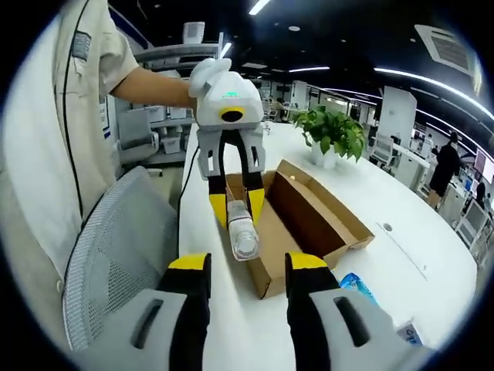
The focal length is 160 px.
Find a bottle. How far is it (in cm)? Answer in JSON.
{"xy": [244, 239], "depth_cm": 14.7}
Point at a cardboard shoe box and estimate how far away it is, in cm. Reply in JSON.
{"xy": [302, 218], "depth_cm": 34.7}
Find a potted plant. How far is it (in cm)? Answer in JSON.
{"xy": [336, 134], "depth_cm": 61.1}
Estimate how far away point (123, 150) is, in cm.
171.0
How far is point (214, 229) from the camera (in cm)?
36.8
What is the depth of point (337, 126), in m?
0.595
